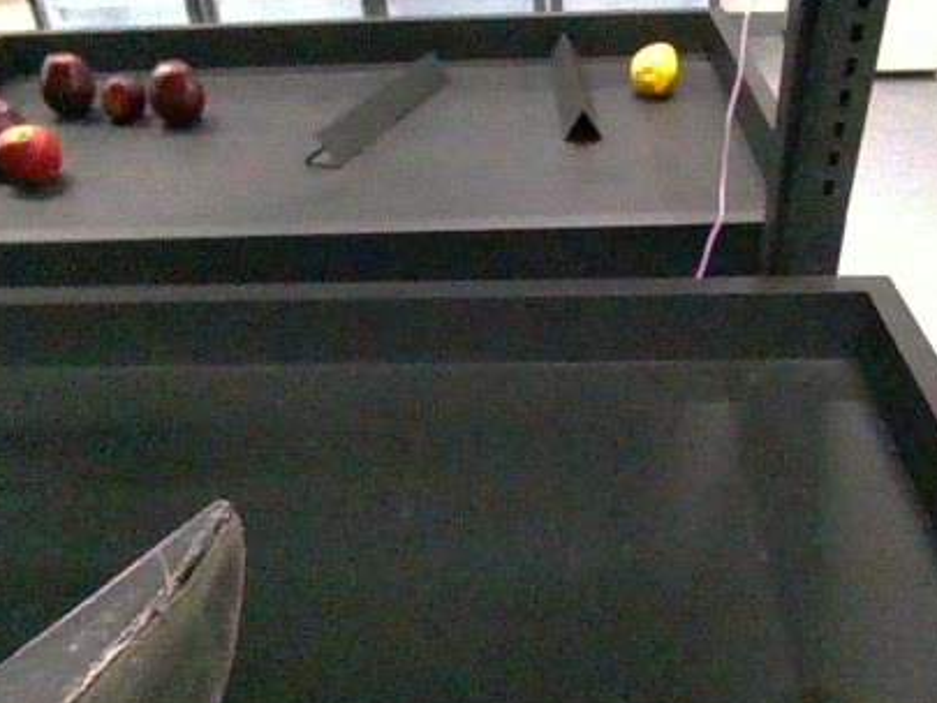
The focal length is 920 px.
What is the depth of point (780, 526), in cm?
64.2
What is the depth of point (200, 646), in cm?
8.8
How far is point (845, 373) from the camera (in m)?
0.79
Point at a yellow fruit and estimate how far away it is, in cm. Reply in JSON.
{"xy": [653, 65], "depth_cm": 130.5}
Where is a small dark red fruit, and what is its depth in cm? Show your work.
Position in the image: (68, 84)
Endpoints: (68, 54), (68, 116)
Size in pixels = 116 - 54 = 62 px
Actual size ≈ 9.0 cm
Distance = focal length * actual size / size in pixels = 920 * 9.0 / 62 = 133.5 cm
